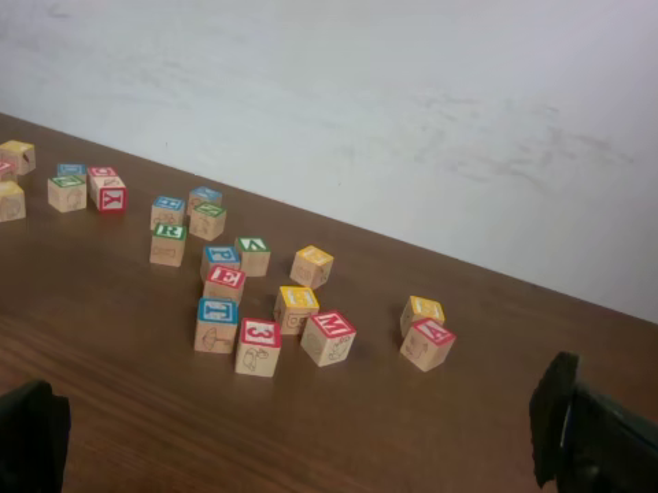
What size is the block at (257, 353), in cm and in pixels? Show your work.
Real span ~ 4.0 cm
Endpoints: (255, 374), (262, 321)
Span in the image = sqrt((262 - 255)**2 + (374 - 321)**2) = 53 px
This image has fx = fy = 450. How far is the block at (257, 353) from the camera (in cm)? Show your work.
Distance from the camera = focal length * real span / span in the image = 450 * 4.0 / 53 = 34.0 cm
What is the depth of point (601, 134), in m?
0.51
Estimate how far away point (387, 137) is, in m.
0.57
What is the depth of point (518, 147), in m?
0.53
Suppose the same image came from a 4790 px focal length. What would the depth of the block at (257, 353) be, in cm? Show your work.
Distance from the camera = focal length * real span / span in the image = 4790 * 4.0 / 53 = 361.5 cm
